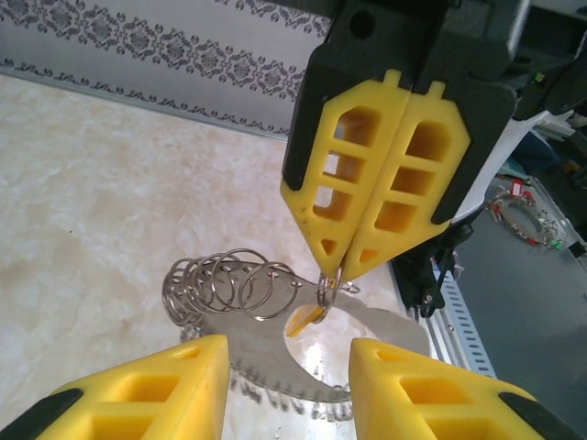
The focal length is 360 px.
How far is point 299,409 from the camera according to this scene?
1.265 ft

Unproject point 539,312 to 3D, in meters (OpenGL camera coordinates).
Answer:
(0.441, -0.156, -0.623)

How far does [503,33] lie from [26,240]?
1.550 feet

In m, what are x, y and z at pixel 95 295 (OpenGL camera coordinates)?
(-0.208, -0.079, -0.389)

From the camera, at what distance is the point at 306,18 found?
60.8 cm

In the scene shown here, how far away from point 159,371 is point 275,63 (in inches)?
26.58

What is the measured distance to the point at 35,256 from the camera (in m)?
0.39

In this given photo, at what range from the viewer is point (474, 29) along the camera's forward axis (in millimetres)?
81

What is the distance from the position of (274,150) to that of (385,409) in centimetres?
62.2

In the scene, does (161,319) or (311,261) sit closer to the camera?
(161,319)

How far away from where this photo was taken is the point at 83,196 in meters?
0.46

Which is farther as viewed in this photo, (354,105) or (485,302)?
(485,302)

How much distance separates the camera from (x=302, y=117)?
93mm

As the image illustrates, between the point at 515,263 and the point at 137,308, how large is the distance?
676mm

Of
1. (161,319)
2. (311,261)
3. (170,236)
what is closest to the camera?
(161,319)

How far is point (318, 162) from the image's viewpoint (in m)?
0.10

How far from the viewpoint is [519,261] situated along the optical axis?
2.290ft
